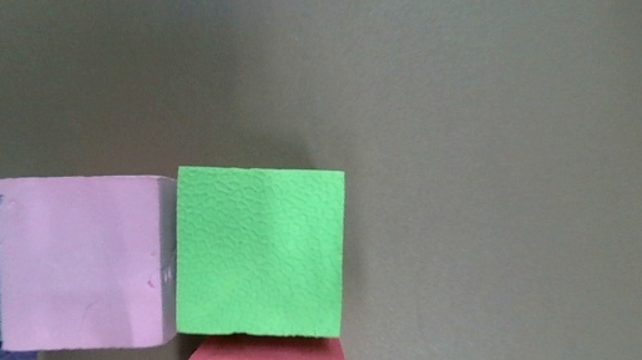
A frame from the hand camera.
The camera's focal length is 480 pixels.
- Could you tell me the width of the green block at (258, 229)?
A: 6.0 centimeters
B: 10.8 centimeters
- A
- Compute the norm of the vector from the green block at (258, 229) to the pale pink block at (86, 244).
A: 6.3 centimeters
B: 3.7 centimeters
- A
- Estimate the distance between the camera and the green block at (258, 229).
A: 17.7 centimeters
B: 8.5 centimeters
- A
